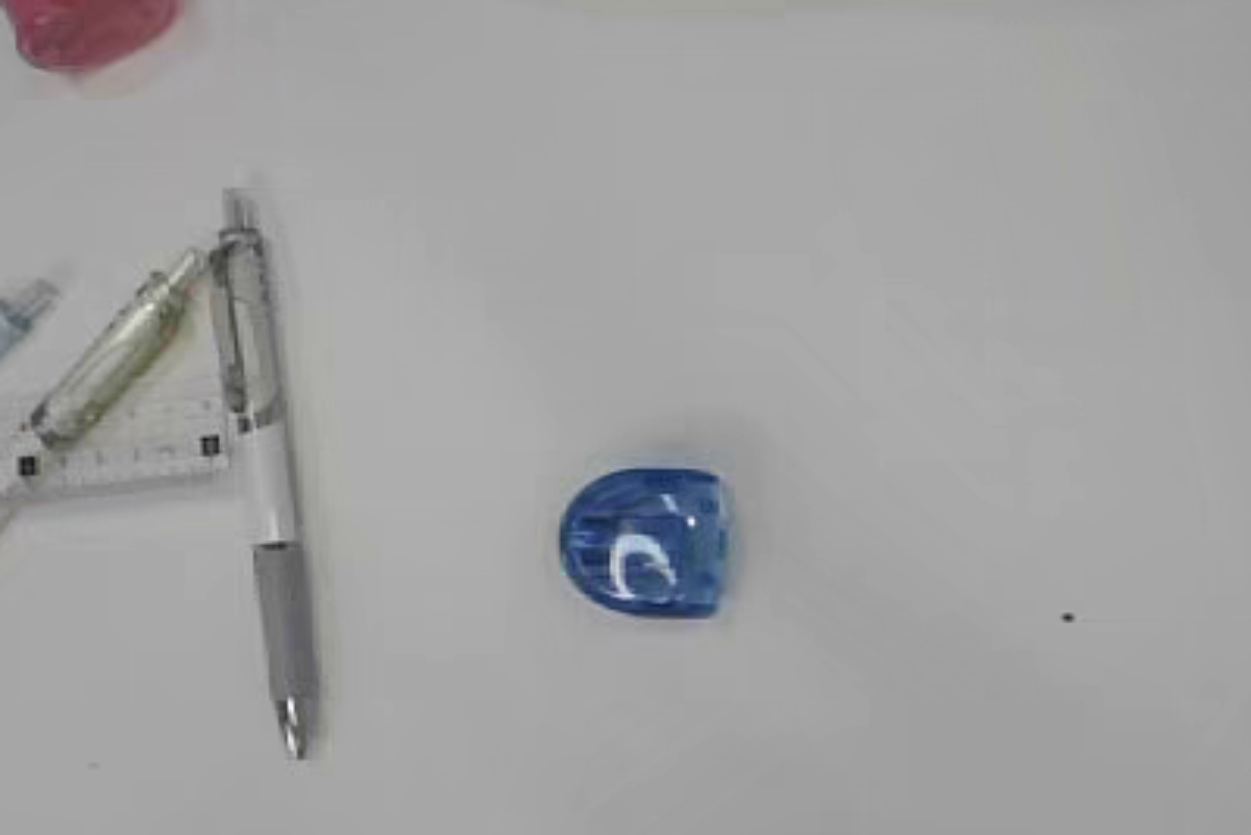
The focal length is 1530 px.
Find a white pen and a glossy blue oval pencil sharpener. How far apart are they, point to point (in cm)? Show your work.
White pen: pixel (242, 267), depth: about 40.0 cm
Glossy blue oval pencil sharpener: pixel (642, 539), depth: about 37.1 cm
Difference across the image: about 12.6 cm
Depth difference = 40.0 - 37.1 = 2.9 cm
Total distance = sqrt(difference across the image^2 + depth difference^2) = sqrt(12.6^2 + 2.9^2) = 12.9 cm
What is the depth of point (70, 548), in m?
0.414
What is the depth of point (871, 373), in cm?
38.4
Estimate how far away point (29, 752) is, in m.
0.413
